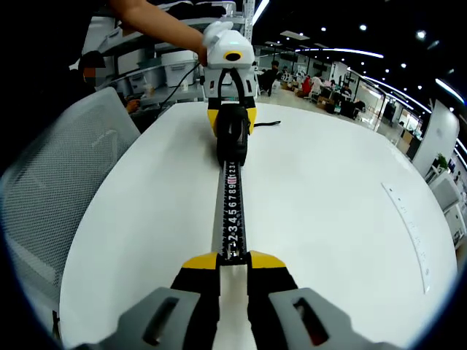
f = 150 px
Guess how far the black numbered blade at [234, 240] is from the lens. A rough figure will do.
The black numbered blade at [234, 240] lies at roughly 13 centimeters from the camera.
Before I do anything, I need to know how wide the black numbered blade at [234, 240] is. A rough figure will do.
The black numbered blade at [234, 240] is approximately 2 centimeters in width.
